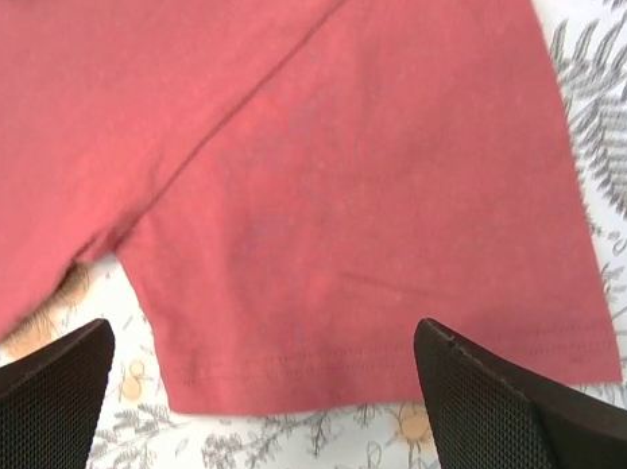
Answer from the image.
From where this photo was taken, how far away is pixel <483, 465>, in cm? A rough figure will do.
10 cm
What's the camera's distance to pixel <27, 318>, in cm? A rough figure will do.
28 cm
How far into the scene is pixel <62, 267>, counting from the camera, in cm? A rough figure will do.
27 cm
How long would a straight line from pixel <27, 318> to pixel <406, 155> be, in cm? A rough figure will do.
22 cm
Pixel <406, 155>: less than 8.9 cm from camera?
no
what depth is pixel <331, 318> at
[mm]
226 mm
